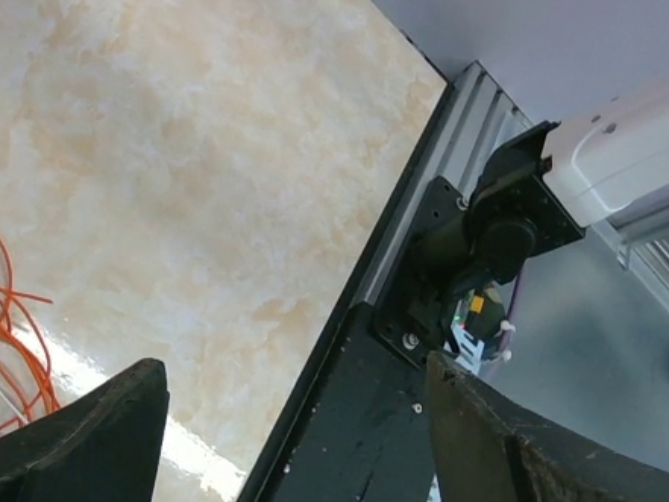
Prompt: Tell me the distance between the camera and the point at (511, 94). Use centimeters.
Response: 74.5

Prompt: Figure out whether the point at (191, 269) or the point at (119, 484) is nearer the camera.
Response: point at (119, 484)

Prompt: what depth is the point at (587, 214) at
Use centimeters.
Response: 40.0

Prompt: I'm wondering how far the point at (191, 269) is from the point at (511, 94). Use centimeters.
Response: 51.2

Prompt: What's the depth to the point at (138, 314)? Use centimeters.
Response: 35.1

